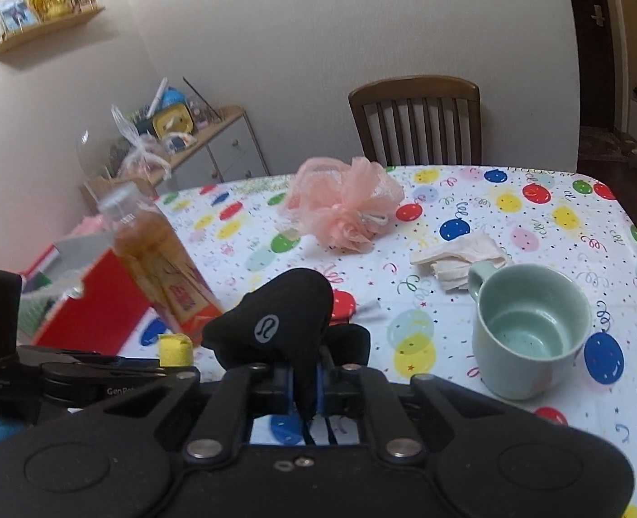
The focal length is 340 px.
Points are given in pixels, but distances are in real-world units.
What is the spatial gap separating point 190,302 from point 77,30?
1221 mm

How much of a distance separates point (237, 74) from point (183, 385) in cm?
130.1

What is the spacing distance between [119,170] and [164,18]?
0.714 metres

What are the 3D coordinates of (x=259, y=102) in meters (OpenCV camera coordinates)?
(-0.222, -0.605, 1.187)

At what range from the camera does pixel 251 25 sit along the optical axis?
977 millimetres

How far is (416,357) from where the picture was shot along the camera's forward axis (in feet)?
0.885

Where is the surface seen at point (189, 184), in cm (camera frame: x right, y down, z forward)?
(-38.2, -22.5, 94.1)

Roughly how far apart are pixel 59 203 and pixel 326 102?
3.192 feet

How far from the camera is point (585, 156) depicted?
1.435 meters

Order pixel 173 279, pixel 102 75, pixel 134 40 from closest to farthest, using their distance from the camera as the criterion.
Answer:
1. pixel 173 279
2. pixel 102 75
3. pixel 134 40

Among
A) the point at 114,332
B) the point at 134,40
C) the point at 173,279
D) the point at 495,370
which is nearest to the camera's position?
the point at 495,370

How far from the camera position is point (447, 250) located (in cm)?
32.4

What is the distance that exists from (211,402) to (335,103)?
120.2 centimetres

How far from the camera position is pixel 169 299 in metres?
0.308

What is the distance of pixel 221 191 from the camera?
0.663 m

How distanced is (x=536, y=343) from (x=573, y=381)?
48mm

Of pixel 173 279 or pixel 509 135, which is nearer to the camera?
pixel 173 279

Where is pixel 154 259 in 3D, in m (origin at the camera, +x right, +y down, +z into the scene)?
(-0.150, 0.000, 0.285)

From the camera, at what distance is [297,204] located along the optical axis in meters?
0.394

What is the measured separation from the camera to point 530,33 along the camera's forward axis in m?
0.731

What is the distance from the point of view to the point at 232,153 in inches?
45.12

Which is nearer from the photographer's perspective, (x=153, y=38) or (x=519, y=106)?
(x=519, y=106)
